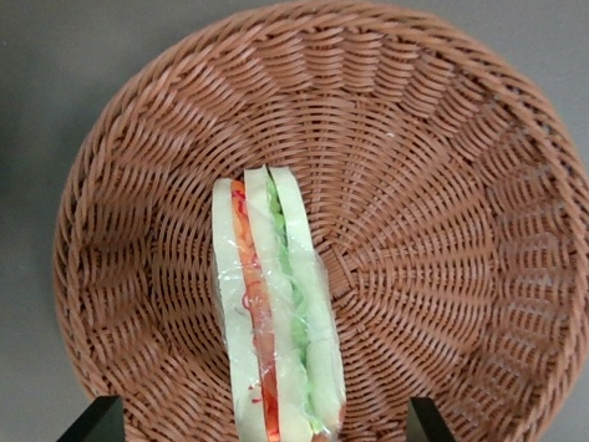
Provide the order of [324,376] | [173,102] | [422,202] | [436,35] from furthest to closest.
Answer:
[422,202] → [173,102] → [436,35] → [324,376]

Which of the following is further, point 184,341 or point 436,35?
point 184,341

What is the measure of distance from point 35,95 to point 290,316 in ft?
0.705

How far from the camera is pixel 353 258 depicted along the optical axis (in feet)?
0.944

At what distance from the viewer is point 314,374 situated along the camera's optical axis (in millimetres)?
203

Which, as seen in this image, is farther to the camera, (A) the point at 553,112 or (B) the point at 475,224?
(B) the point at 475,224

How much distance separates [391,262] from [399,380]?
0.077 m

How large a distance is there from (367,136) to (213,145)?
0.091 meters

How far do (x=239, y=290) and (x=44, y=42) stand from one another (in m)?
0.200

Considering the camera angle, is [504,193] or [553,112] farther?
[504,193]

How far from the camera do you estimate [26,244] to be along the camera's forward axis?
0.314 metres

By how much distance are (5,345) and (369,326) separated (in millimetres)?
243

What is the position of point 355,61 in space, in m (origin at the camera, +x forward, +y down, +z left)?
(0.260, -0.084, -0.032)

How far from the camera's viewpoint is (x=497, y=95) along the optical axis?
0.782ft

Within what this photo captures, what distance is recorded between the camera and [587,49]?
11.31 inches

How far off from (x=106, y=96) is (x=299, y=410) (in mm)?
220

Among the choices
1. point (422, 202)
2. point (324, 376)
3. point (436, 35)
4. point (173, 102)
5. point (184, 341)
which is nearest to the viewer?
point (324, 376)

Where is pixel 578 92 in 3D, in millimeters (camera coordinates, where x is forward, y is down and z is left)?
(290, -77, -171)

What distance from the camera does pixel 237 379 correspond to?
20.4cm

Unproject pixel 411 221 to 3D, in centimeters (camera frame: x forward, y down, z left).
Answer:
(28.3, 0.0, -6.9)

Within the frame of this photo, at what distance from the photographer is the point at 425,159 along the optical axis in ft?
0.926

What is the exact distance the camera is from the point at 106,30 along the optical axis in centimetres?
29.7

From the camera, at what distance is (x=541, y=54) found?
0.947 feet
